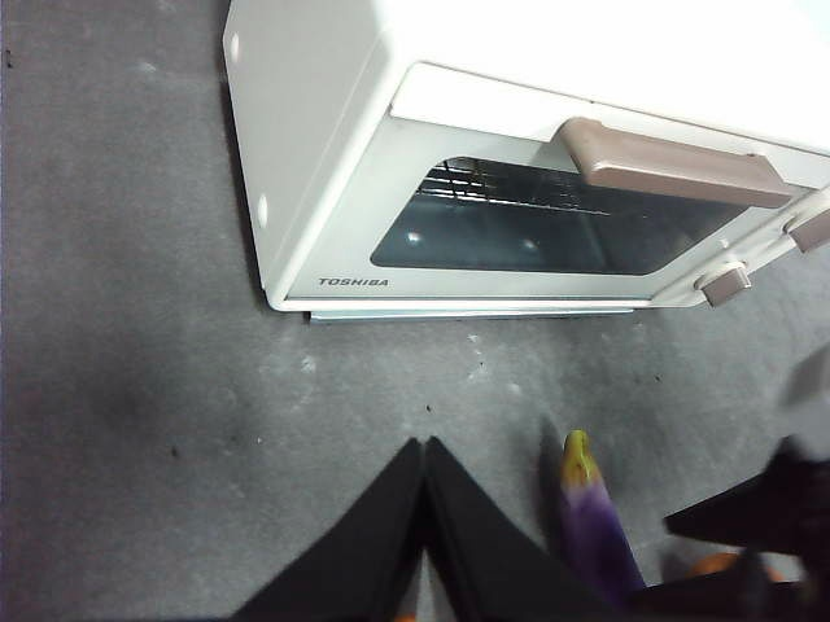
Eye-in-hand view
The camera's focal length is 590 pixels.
Query: Gripper needs to face the eggplant near [595, 518]. What's the shift across and up/down?
Result: In the plane perpendicular to the gripper's axis, the tool must move to align with the eggplant near [595, 518] by 0.10 m to the right and 0.16 m down.
Query: Approach-axis distance from fingertips to the eggplant near [595, 518], please.
Result: The eggplant near [595, 518] lies ahead of the gripper tips, along the gripper axis, by 0.17 m.
